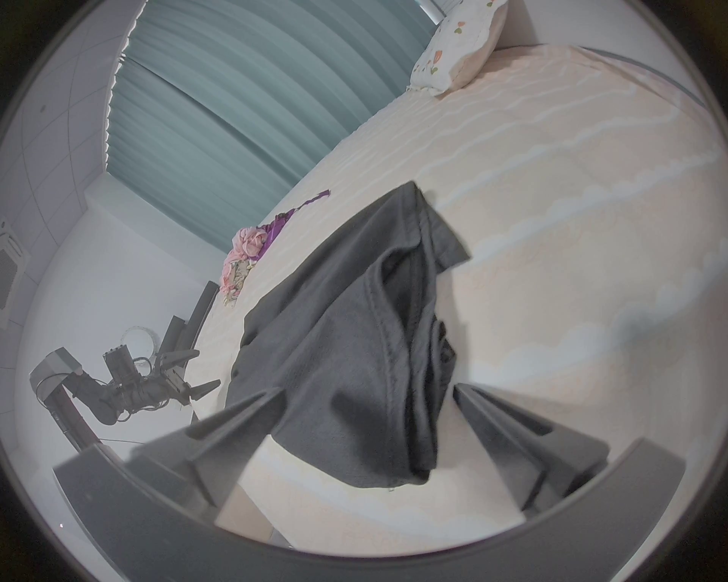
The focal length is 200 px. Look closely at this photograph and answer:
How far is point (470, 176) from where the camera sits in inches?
6.13

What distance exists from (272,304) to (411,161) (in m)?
0.28

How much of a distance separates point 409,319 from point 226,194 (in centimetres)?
234.5

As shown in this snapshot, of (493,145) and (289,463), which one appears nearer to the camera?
(289,463)

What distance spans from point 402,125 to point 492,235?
1.485 ft

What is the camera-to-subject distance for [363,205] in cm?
27.5

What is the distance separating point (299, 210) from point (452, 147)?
0.52 metres

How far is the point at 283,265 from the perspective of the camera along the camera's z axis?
1.295 ft

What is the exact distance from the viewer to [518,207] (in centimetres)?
10.9

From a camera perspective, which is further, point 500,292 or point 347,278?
point 347,278

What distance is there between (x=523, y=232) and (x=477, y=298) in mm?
55

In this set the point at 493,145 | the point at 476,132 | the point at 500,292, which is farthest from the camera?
the point at 476,132

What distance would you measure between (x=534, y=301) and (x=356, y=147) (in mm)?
683

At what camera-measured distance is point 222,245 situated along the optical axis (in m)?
2.31

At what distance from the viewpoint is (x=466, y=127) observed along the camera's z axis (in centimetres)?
20.1

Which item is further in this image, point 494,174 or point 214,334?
point 214,334

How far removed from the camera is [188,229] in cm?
206.9

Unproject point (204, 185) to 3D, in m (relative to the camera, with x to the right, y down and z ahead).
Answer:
(-1.659, -1.108, 1.535)

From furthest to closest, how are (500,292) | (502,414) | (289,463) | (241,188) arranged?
1. (241,188)
2. (289,463)
3. (500,292)
4. (502,414)

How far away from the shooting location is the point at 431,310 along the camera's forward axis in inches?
4.47

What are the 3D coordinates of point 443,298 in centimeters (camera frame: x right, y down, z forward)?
(5.1, 0.5, 12.1)

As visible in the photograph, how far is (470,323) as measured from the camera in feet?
0.33

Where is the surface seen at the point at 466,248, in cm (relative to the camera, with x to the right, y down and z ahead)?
(7.2, -3.0, 12.6)
